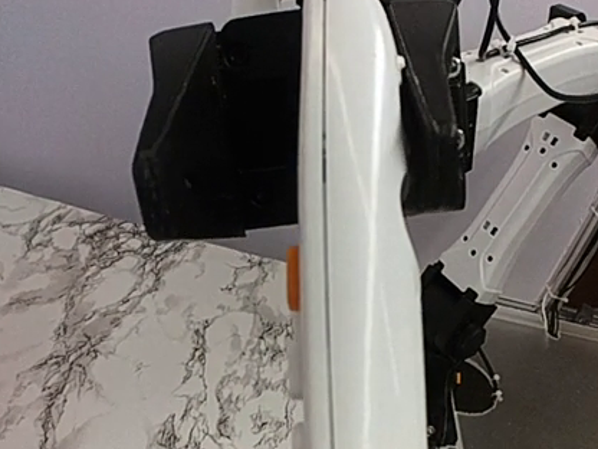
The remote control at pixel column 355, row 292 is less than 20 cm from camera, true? Yes.
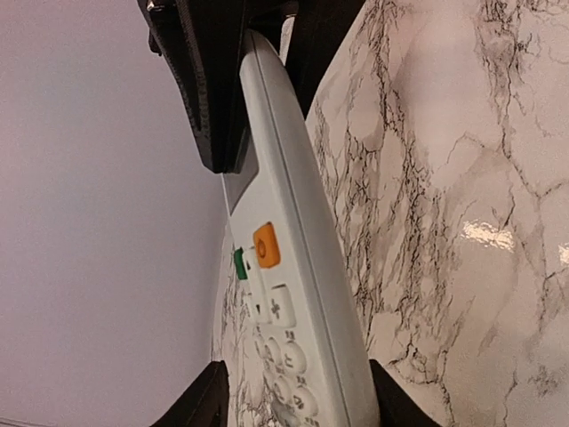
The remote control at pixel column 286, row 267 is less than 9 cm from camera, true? Yes.
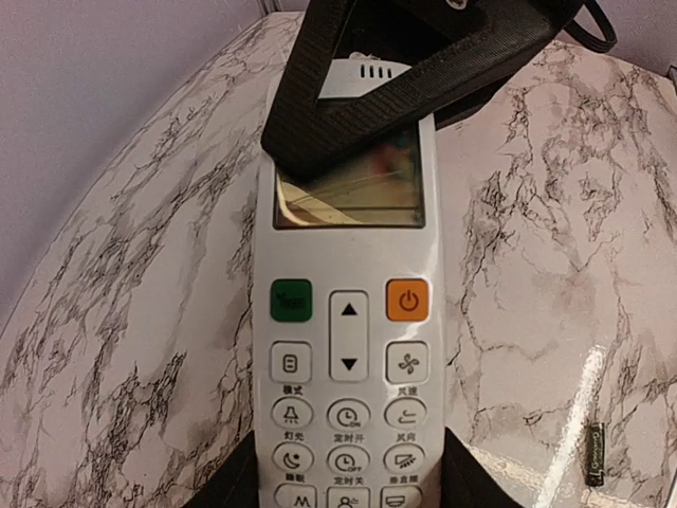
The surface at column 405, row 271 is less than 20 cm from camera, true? Yes.
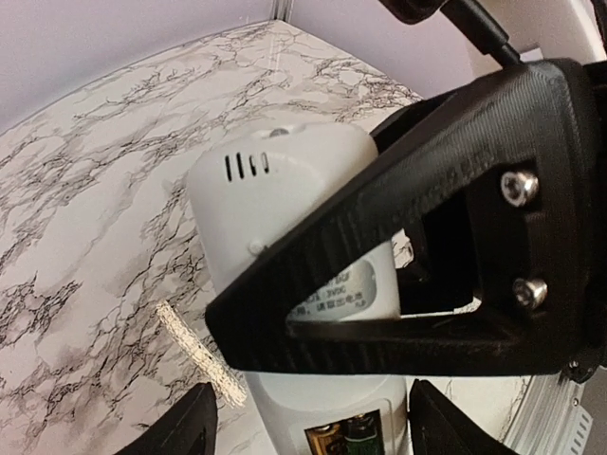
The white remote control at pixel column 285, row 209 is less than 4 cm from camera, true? No.
